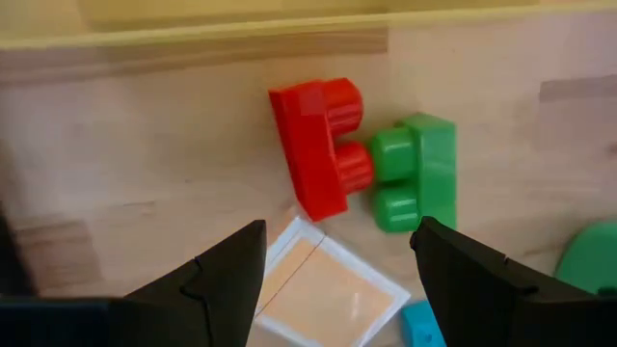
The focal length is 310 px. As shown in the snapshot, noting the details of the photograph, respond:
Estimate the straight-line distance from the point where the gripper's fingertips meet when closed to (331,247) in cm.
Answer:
7.7

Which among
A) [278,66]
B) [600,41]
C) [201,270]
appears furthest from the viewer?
[600,41]

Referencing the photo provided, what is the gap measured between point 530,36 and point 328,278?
0.585ft

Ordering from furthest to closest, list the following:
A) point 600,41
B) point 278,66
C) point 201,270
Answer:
point 600,41 → point 278,66 → point 201,270

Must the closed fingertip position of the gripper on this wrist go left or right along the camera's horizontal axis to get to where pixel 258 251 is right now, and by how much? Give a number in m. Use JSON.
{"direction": "left", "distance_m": 0.026}

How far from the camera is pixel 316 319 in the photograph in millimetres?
199

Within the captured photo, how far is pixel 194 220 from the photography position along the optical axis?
0.563ft

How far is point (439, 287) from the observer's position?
87 millimetres

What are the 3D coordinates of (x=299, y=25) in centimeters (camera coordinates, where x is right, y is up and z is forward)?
(-0.6, 7.3, 15.1)

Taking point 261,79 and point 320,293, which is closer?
point 261,79

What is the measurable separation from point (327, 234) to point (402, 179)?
55 mm

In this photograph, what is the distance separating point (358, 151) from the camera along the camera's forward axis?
0.506ft

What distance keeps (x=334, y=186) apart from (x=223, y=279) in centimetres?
8.6

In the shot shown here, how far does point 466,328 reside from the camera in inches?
2.95

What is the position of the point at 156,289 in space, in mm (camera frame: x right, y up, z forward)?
(-30, -22, 61)

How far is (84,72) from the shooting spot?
144 mm

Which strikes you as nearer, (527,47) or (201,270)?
(201,270)

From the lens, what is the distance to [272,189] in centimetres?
17.3

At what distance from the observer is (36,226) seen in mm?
160

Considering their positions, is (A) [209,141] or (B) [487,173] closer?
(A) [209,141]

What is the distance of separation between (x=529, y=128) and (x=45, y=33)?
0.840 feet

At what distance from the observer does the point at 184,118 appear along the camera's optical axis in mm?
155

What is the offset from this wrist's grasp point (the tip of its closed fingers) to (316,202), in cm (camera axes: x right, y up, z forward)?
(-0.8, 0.6, 4.0)

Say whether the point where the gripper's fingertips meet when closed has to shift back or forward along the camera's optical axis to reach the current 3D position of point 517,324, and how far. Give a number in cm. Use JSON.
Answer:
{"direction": "back", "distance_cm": 5.1}

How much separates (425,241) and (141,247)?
151 millimetres

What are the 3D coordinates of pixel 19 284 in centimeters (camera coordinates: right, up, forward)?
(-15.1, -5.6, 16.1)

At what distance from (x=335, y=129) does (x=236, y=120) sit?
0.052 metres
